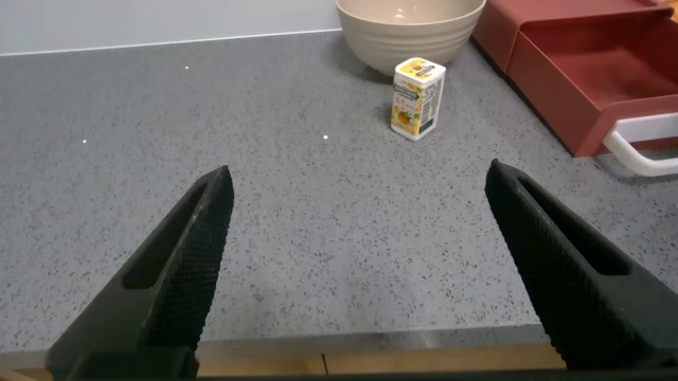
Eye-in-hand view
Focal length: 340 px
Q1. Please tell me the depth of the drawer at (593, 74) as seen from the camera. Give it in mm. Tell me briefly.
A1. The drawer at (593, 74) is at a depth of 462 millimetres.

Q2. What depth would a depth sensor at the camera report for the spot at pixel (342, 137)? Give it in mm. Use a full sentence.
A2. Relative to the camera, the spot at pixel (342, 137) sits at a depth of 413 millimetres.

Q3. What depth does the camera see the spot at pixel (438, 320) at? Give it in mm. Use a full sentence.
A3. The camera depth at the spot at pixel (438, 320) is 256 millimetres.

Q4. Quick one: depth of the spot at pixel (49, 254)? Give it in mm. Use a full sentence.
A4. The camera depth at the spot at pixel (49, 254) is 318 millimetres.

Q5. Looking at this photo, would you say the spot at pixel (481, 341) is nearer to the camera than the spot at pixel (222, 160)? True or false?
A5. True

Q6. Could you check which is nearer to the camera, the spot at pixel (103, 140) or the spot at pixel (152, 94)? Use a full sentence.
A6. When the spot at pixel (103, 140) and the spot at pixel (152, 94) are compared by distance to the camera, the closer is the spot at pixel (103, 140).

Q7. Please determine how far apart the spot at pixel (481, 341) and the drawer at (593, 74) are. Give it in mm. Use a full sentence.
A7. The estimated distance from the drawer at (593, 74) to the spot at pixel (481, 341) is 419 millimetres.

